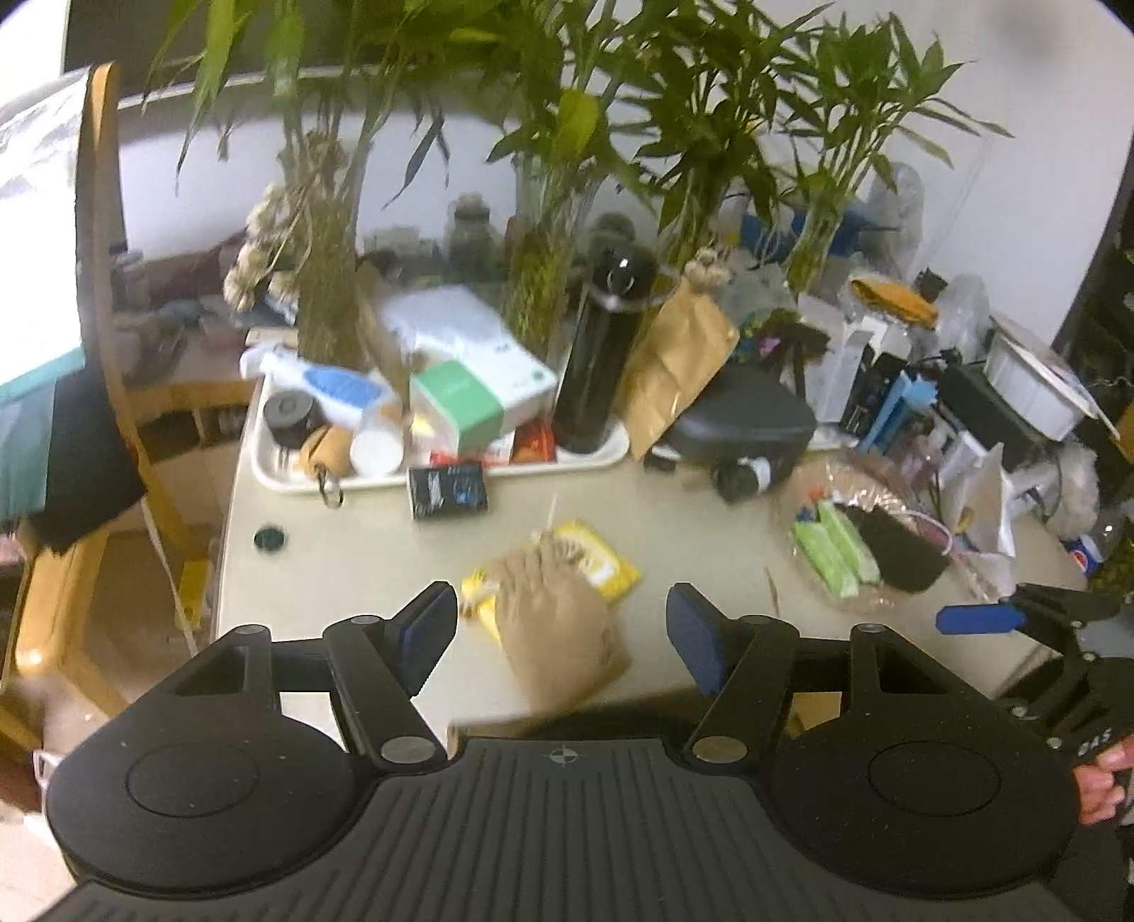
Could you tell me the width of the tall black flask at (603, 355)? (in cm) Answer in JSON. Answer: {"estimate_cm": 5.9}
Hey, which is nearer the camera, the tan drawstring pouch at (560, 625) or the white tray at (390, 481)? Answer in JSON. Answer: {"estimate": "tan drawstring pouch"}
From the tan drawstring pouch at (560, 625), how far is the tabletop at (341, 561)? (in cm) Answer in JSON. Answer: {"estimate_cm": 20.8}
What's the camera depth reading for the tabletop at (341, 561)? (in cm) Answer in JSON. Answer: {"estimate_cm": 44.4}
How far does the camera sit from the yellow packet at (603, 561)? (in cm) Answer in JSON. Answer: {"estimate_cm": 45.8}
What depth does the camera see the green-and-white carton at (475, 391) at? (in cm) Answer in JSON. Answer: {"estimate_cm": 52.0}
